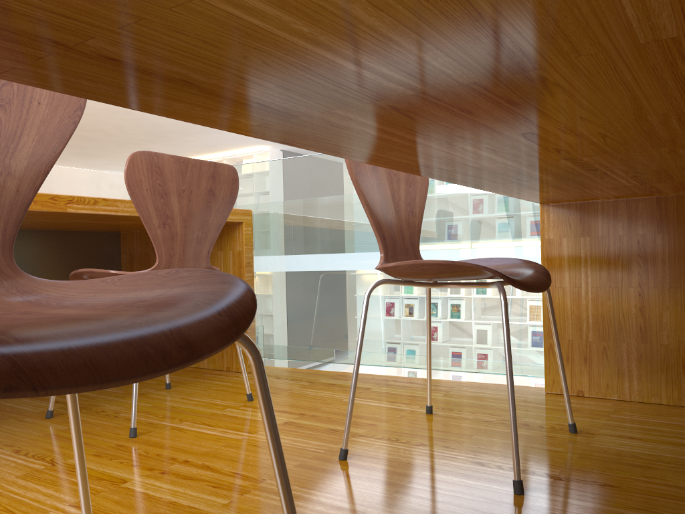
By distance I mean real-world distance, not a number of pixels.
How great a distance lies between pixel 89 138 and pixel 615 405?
9253mm

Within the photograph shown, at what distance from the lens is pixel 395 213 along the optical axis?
54.0 inches

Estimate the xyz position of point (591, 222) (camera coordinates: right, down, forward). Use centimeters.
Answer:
(70, -10, 167)

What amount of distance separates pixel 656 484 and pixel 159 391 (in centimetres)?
145

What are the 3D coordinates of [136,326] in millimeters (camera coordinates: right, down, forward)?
(-149, 50, 429)

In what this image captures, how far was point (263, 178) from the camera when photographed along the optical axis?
230 cm

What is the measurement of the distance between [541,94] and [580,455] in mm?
899

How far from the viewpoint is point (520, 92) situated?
542 mm

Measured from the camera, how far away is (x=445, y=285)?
4.22 ft

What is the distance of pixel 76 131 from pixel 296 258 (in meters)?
7.84

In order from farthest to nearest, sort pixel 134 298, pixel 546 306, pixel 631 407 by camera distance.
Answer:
pixel 546 306 > pixel 631 407 > pixel 134 298

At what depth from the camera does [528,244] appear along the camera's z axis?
71.6 inches

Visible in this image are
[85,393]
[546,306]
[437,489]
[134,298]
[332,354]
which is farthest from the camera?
[332,354]

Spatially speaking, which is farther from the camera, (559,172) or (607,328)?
(607,328)

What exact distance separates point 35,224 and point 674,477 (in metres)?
1.96

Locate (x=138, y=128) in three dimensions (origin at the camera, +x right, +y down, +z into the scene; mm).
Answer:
(-2955, -1868, 8606)

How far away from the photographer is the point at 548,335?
1.74 meters

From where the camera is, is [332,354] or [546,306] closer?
[546,306]

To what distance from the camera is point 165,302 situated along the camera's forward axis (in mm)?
529

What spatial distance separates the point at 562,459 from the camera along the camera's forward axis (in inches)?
46.4

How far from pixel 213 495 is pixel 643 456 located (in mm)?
837

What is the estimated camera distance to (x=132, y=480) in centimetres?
113

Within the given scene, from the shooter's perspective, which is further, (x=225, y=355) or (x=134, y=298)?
(x=225, y=355)
